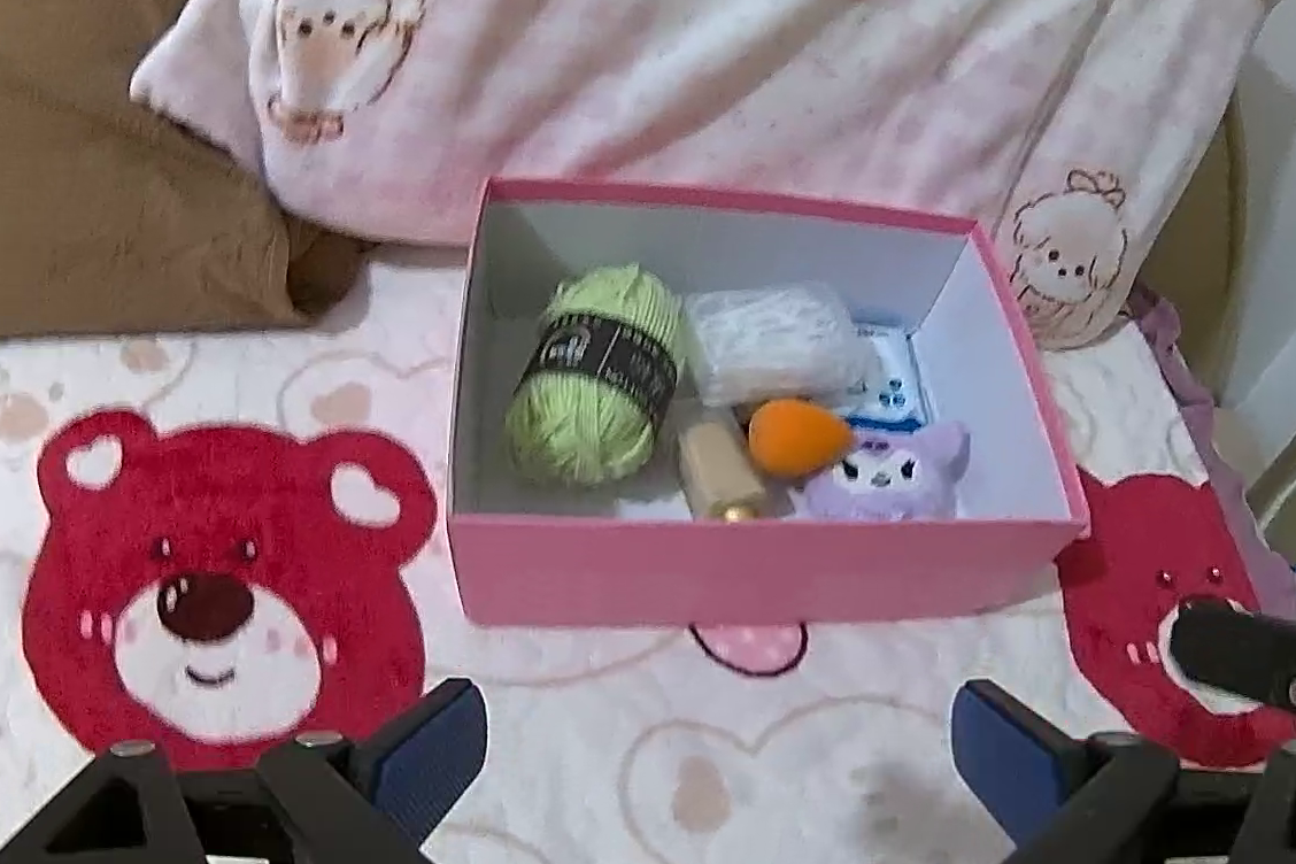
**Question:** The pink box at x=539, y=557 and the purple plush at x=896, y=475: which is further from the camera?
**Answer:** purple plush

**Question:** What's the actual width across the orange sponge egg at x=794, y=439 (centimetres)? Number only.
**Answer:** 5.4

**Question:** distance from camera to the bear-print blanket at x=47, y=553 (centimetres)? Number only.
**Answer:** 35.2

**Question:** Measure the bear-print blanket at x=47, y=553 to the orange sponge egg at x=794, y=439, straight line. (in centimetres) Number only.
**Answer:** 40.1

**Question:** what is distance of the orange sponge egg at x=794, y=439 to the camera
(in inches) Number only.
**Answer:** 16.9

